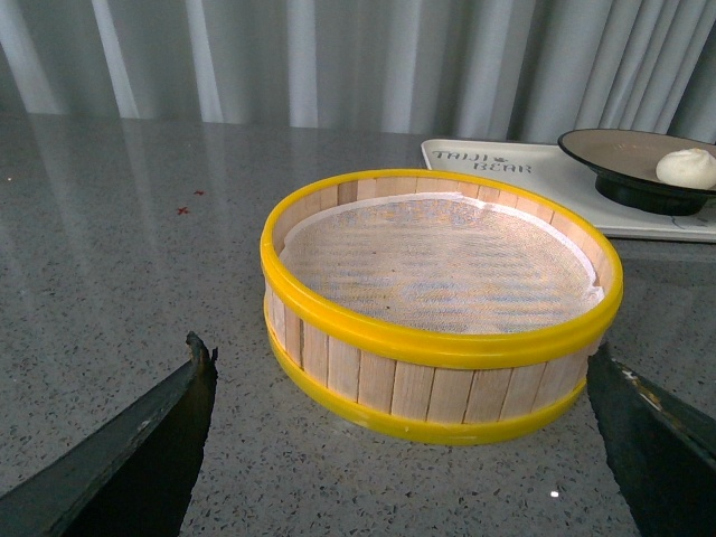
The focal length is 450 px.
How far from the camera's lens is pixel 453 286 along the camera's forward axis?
0.304 m

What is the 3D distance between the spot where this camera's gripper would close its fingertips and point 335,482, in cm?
13.3

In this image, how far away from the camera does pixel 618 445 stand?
8.8 cm

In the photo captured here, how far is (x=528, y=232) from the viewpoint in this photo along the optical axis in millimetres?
348

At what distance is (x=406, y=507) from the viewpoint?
0.201 metres

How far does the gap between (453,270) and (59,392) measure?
256mm

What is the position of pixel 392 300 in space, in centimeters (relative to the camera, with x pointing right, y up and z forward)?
(2.2, -1.6, 28.7)

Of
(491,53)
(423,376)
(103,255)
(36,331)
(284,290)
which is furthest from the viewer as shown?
(491,53)

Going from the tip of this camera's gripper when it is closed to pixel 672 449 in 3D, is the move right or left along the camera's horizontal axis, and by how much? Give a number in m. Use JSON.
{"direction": "right", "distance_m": 0.045}

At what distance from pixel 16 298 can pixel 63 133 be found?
0.452 metres

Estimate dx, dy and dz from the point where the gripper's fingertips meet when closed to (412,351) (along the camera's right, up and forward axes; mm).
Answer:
(15, -12, 96)

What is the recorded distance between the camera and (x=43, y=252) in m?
0.371

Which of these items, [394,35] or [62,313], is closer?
[62,313]

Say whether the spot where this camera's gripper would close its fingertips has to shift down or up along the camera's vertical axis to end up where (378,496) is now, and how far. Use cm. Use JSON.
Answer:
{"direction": "down", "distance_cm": 8.0}

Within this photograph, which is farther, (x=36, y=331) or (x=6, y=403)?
(x=36, y=331)

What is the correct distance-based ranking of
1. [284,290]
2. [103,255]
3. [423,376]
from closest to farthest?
[423,376], [284,290], [103,255]

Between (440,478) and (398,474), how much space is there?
2.0cm

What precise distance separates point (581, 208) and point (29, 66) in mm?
832

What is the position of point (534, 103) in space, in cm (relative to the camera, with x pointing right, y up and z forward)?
(28.8, 28.2, 72.7)

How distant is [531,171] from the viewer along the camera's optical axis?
60.6cm

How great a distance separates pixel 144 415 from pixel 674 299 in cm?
40.6

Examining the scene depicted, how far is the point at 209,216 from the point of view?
0.438m

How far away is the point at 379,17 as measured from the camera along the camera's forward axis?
66.7cm

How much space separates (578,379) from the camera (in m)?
0.240

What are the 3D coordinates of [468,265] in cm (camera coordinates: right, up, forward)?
(8.1, 0.7, 32.8)

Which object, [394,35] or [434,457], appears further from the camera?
[394,35]

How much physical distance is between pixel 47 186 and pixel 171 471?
52.8 cm
